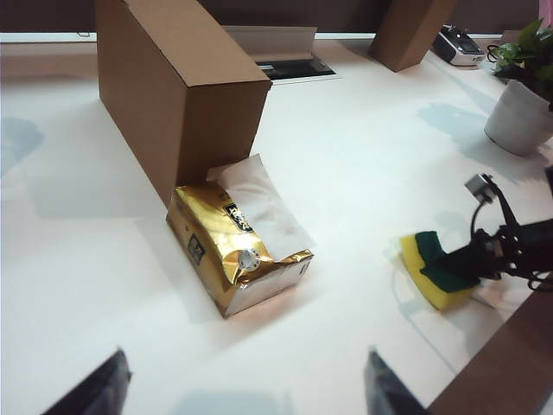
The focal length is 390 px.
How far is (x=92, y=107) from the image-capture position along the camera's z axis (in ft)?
1.779

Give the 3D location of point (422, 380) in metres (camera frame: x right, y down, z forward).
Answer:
(0.145, 0.181, 0.414)

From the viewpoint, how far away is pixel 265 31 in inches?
31.18

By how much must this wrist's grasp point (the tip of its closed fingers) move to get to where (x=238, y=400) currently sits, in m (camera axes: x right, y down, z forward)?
(-0.031, 0.129, 0.248)

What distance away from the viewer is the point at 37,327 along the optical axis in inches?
13.07

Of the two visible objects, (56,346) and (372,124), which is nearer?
(56,346)

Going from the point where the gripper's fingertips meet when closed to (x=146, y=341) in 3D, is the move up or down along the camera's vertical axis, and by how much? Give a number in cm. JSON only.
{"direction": "down", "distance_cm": 8.1}

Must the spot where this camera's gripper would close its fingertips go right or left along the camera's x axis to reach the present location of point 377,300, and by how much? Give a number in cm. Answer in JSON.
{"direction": "right", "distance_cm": 12.1}

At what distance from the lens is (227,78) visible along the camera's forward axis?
36.3cm

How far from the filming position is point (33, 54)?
58.0 cm

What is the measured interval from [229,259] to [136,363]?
0.384ft

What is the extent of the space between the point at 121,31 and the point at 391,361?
456 millimetres

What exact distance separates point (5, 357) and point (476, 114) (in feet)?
3.362

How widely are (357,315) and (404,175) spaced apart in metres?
0.320

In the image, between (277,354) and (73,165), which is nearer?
(277,354)

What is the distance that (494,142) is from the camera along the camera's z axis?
35.20 inches

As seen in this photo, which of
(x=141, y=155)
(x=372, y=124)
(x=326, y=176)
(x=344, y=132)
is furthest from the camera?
(x=372, y=124)

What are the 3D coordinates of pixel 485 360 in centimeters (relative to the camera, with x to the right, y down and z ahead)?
(23.8, 17.9, 46.7)

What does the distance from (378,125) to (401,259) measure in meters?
0.337

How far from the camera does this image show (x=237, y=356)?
369mm

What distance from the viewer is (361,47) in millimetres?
1042

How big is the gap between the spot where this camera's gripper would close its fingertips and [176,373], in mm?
282

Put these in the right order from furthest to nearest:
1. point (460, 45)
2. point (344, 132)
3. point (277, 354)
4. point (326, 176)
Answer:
point (460, 45) > point (344, 132) > point (326, 176) > point (277, 354)

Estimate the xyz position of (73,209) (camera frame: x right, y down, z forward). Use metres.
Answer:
(-0.226, 0.001, 0.422)

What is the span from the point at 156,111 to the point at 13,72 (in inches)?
11.53

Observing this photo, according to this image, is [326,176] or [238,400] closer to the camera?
[238,400]

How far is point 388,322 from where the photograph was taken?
1.483 feet
